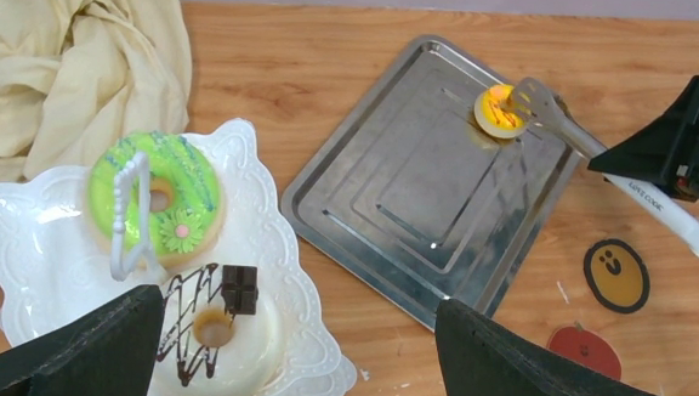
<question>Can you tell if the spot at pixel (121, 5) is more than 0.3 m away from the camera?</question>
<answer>Yep</answer>
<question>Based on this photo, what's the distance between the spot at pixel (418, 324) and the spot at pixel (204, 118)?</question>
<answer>0.331 m</answer>
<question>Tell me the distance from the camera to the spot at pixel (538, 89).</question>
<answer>0.649 m</answer>
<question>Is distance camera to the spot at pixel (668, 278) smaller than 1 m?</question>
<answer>Yep</answer>
